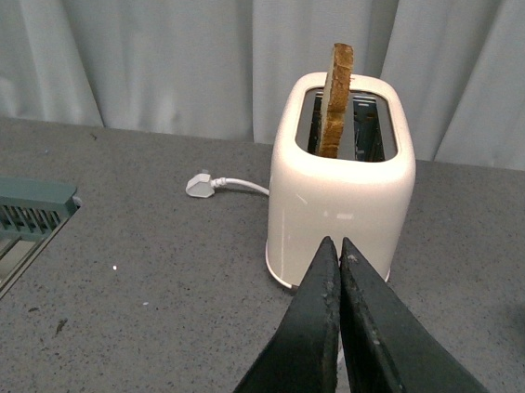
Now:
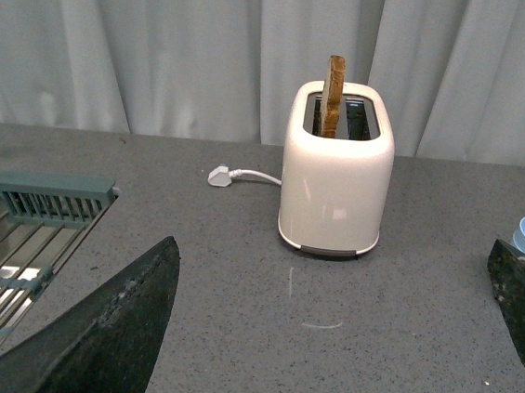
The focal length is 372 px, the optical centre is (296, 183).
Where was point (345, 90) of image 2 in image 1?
[352, 86]
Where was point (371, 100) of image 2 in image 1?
[385, 100]
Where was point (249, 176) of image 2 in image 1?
[235, 185]
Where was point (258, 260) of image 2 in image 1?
[239, 301]
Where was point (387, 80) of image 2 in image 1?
[405, 72]
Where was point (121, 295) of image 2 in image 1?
on the gripper
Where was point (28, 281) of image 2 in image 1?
out of view
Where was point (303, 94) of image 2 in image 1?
[299, 92]
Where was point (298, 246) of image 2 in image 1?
[289, 286]
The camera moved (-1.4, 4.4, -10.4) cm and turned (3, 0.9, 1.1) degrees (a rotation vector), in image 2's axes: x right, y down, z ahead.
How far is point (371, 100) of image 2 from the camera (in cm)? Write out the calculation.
Same point in image 1: (385, 100)
Lens distortion: small
Corrected for the turn = (385, 100) rotated by (-3, -0.9, -1.1) degrees = (377, 119)
Disparity in y = 119 - 100 = 19 px
Pixels from centre = 119 - 183 = -64 px
Depth = (focal length * move down - pixels from centre * move ahead) / disparity = (372 * 4.4 - (-64) * (-10.4)) / 19 = (1636.8 - 665.6) / 19 = 971.2 / 19 = 51.1 cm
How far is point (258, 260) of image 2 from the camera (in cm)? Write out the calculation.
Same point in image 1: (239, 301)
Lens distortion: small
Corrected for the turn = (239, 301) rotated by (-3, -0.9, -1.1) degrees = (234, 324)
Disparity in y = 324 - 260 = 64 px
Pixels from centre = 324 - 183 = 141 px
Depth = (focal length * move down - pixels from centre * move ahead) / disparity = (372 * 4.4 - 141 * (-10.4)) / 64 = (1636.8 - (-1466.4)) / 64 = 3103.2 / 64 = 48.5 cm
